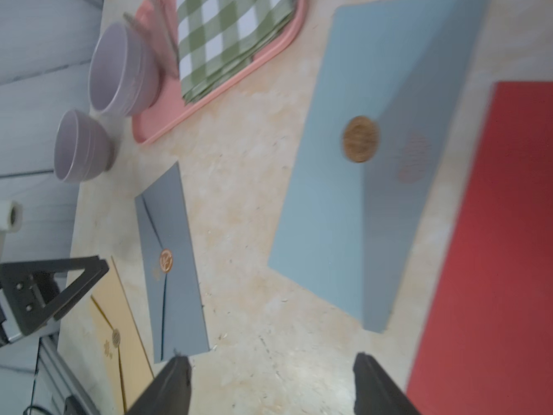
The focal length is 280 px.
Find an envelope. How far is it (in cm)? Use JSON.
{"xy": [399, 48], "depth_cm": 20.4}
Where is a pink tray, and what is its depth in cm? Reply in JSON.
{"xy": [152, 123], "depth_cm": 40.5}
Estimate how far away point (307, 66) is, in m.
0.253
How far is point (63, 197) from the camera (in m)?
0.617
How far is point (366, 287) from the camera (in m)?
0.204
